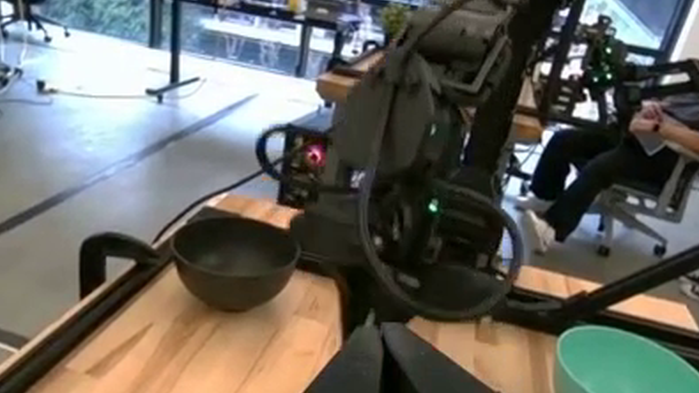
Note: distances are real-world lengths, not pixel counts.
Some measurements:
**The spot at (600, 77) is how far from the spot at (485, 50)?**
~184.5 cm

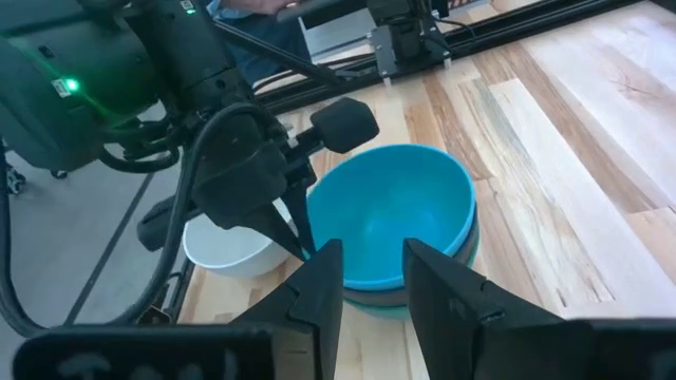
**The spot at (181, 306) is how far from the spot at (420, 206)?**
~32.0 cm

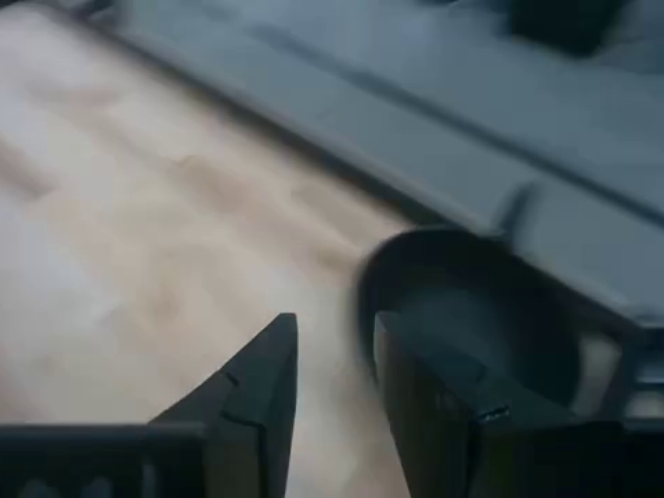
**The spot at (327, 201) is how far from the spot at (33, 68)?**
~40.8 cm

